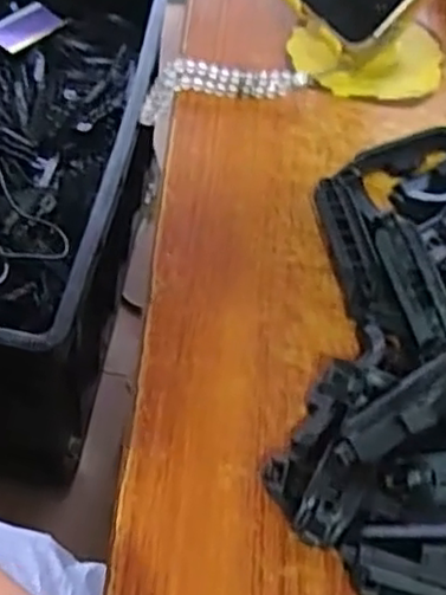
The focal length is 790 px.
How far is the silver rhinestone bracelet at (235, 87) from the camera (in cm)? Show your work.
Edges: (139, 119), (308, 80)
Actual size: about 10.3 cm
Size in pixels = sqrt((308 - 139)^2 + (119 - 80)^2) = 173 px
Distance from the camera = focal length * actual size / size in pixels = 790 * 10.3 / 173 = 47.0 cm
